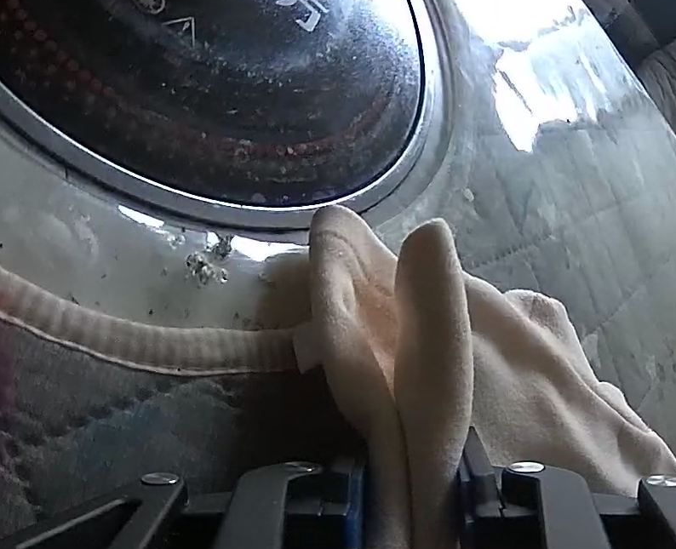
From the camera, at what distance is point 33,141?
0.468 feet

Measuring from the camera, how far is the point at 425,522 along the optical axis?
0.410 feet

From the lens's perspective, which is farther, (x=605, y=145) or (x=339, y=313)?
(x=605, y=145)

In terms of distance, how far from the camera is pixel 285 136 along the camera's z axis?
207 mm

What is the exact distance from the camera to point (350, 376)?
0.473 feet

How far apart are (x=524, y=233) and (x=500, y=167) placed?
0.034 metres

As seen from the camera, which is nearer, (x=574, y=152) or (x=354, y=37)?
(x=354, y=37)

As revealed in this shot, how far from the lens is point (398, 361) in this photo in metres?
0.148

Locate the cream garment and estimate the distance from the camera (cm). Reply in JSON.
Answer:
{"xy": [434, 336], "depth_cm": 14.6}

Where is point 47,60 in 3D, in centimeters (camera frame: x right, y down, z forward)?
(-8.0, -5.7, 15.2)

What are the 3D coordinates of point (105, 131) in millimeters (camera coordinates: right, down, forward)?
(-63, -38, 159)

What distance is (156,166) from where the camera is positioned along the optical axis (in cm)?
16.7

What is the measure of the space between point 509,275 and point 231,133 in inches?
5.45

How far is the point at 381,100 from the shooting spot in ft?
0.826

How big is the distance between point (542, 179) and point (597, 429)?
163 mm

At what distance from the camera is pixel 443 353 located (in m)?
0.143

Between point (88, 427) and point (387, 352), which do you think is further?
point (387, 352)

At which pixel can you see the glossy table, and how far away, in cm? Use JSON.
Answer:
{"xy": [579, 132], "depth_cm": 39.4}

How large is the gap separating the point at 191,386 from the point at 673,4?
7.551 feet
